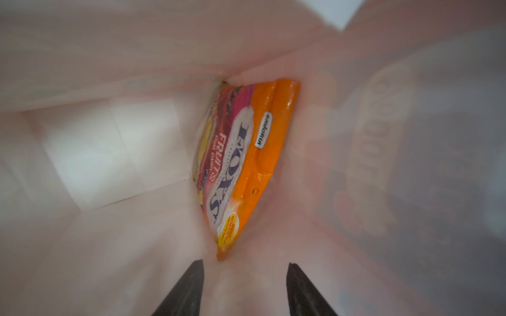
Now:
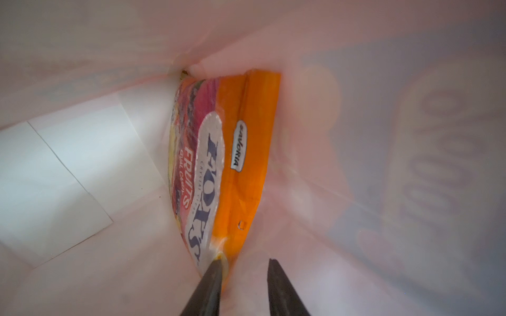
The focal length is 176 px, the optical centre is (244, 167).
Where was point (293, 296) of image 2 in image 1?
on the gripper
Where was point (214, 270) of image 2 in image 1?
on the gripper
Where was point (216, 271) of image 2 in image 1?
on the gripper
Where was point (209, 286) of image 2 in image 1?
on the gripper
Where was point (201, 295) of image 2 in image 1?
on the gripper
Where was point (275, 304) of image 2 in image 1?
on the gripper
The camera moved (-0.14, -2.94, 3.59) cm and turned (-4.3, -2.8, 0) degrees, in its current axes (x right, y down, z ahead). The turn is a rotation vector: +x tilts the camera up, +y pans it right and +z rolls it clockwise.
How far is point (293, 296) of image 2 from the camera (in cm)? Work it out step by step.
In image 1: it moves with the camera, so can't triangulate
Depth ≈ 6.7 cm
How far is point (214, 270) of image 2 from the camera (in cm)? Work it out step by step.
In image 1: it moves with the camera, so can't triangulate
Depth ≈ 8.2 cm
